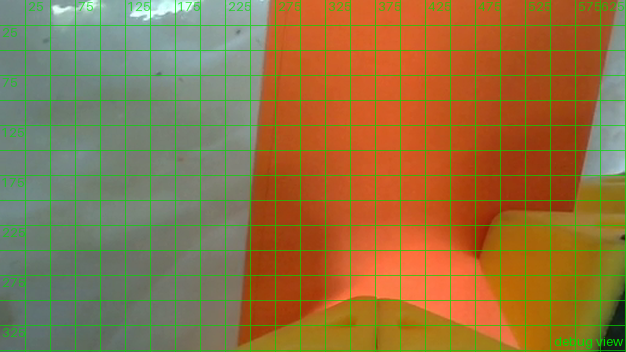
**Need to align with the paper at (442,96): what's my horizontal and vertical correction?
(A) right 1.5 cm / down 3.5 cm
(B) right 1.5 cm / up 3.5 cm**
(B) right 1.5 cm / up 3.5 cm

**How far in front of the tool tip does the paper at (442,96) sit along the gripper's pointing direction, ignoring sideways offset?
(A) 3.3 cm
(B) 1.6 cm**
(A) 3.3 cm

